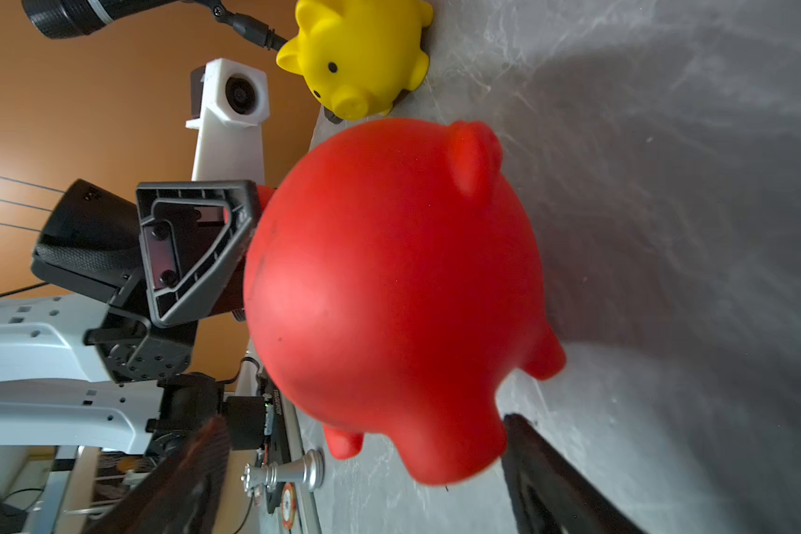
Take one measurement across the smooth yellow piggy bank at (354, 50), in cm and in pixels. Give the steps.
Actual size: about 11.6 cm
Endpoints: (279, 50), (421, 50)
Size in the image = 421 - 279 = 142 px
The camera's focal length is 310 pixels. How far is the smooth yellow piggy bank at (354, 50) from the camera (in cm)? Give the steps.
Depth = focal length * actual size / size in the image = 310 * 11.6 / 142 = 25.3 cm
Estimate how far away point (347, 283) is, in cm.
7.5
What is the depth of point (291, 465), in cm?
28.5
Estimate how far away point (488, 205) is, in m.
0.081
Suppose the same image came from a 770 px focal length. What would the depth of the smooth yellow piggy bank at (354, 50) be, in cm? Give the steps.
Depth = focal length * actual size / size in the image = 770 * 11.6 / 142 = 62.9 cm
